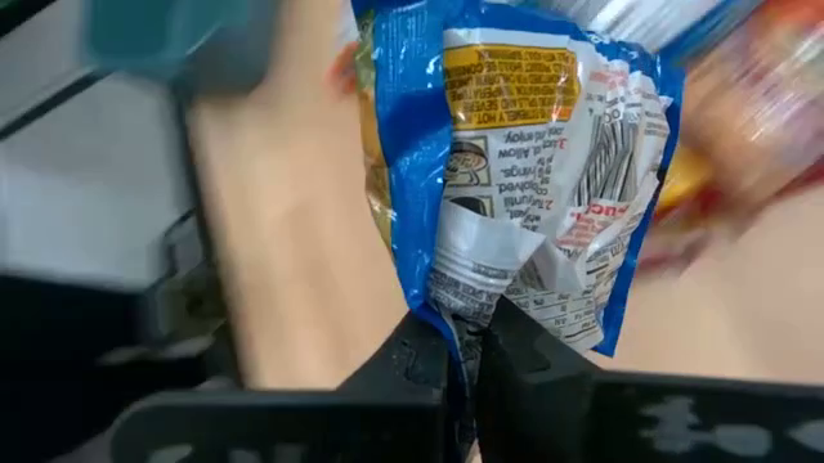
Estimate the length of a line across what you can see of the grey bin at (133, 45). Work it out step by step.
Actual span ≈ 14.8 cm
Opposite edges: (86, 46), (269, 46)
Span in pixels = 269 - 86 = 183 px
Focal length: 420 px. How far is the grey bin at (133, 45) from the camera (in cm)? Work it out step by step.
Distance from the camera = focal length · actual span / span in pixels = 420 · 14.8 / 183 = 34.0 cm
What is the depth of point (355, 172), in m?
0.339
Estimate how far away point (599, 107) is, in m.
0.090
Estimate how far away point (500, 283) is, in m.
0.078
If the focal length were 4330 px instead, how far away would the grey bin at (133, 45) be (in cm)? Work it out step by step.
Distance from the camera = focal length · actual span / span in pixels = 4330 · 14.8 / 183 = 350.2 cm
